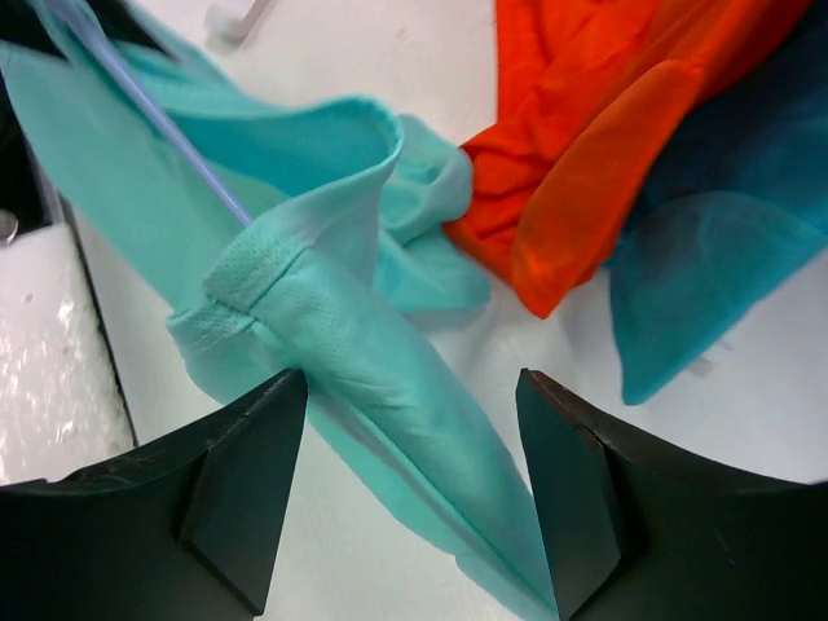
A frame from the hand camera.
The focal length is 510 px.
How far does the hand have to reach forward to get level with the orange shirt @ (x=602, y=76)? -> 34.5 cm.
Please say if the orange shirt is on the left or right of the tool. -> Right.
